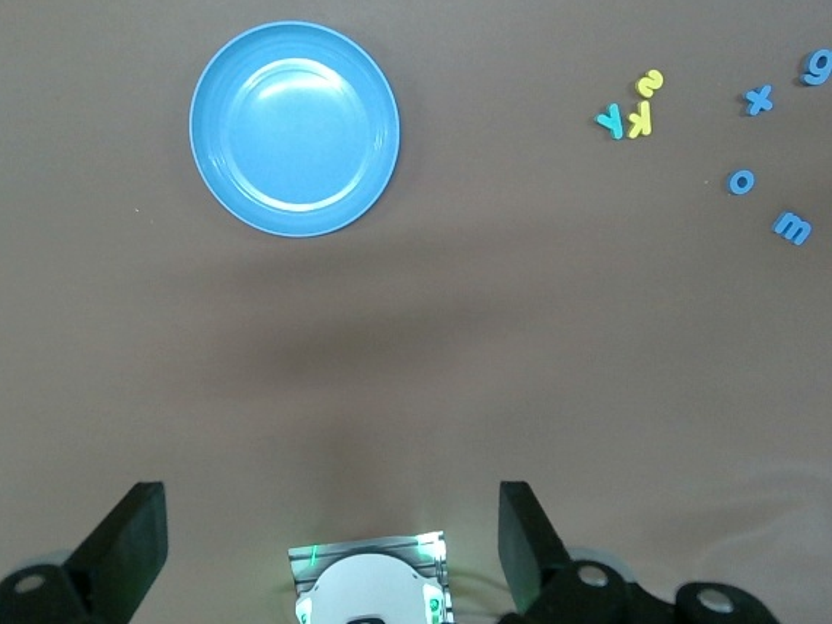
In my own camera frame, to point at the blue plate at (296, 136) I have to go up.
For the fingers to line up with the blue plate at (296, 136), the hand should shift 6 centimeters left.
The remaining forward travel before the fingers are even with the blue plate at (296, 136) is 40 centimeters.
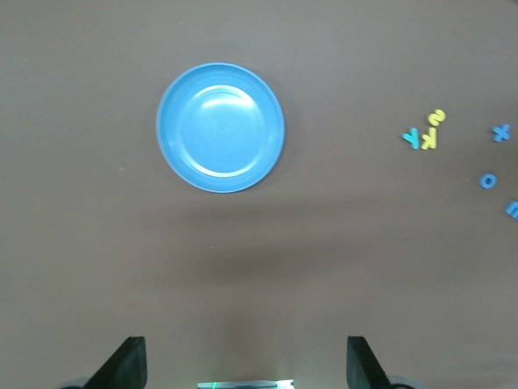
In my own camera frame, to point at the blue plate at (220, 119) I have to go up.
For the fingers to line up with the blue plate at (220, 119), the hand should shift 7 centimeters left.
The remaining forward travel before the fingers are even with the blue plate at (220, 119) is 40 centimeters.
